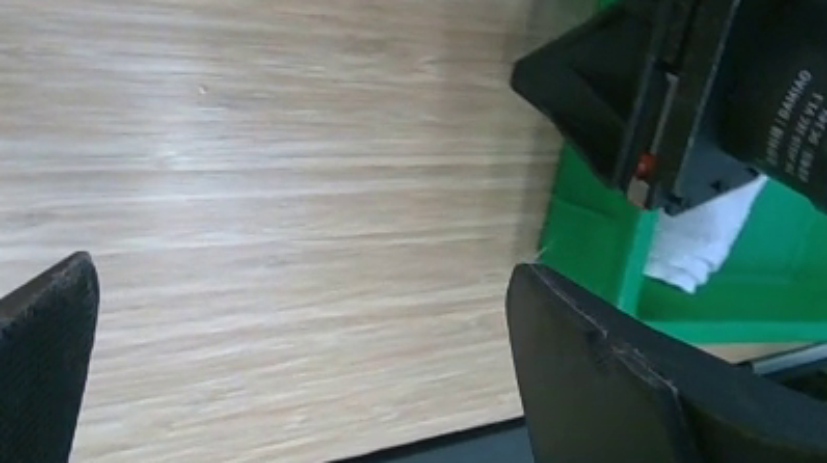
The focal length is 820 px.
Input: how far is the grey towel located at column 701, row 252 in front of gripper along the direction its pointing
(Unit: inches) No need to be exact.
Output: Around 5 inches.
